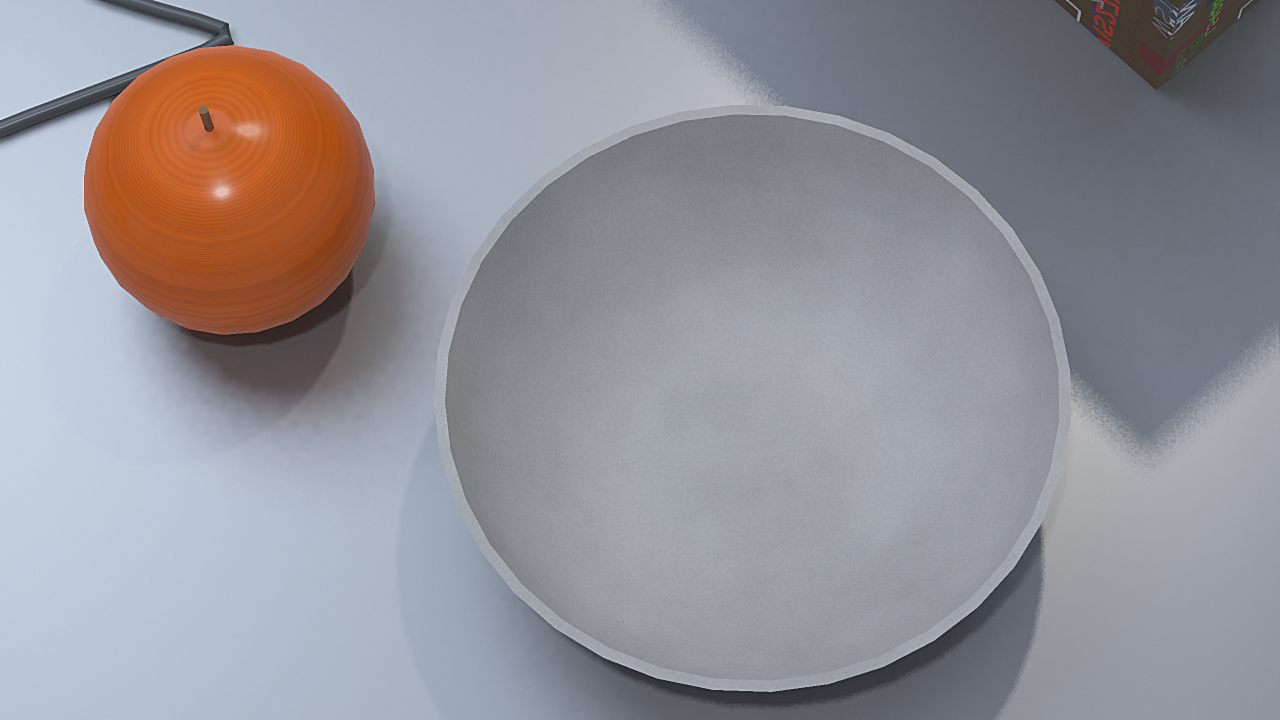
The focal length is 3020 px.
Looking at this photo, what's the depth of the spot at column 1006, row 311 in millimetres? Number only. -> 826
Estimate how far from the lens the bowl at pixel column 752, row 398 is. Answer in millimetres. Number only. -> 849
Say the depth of the spot at column 1017, row 672. Answer in millimetres. Number only. -> 820
If I'm looking through this camera, how far away is the spot at column 714, row 487 in millimetres? Number only. -> 839
In this picture, how far from the camera is the spot at column 777, row 366 in millimetres? Number only. -> 853
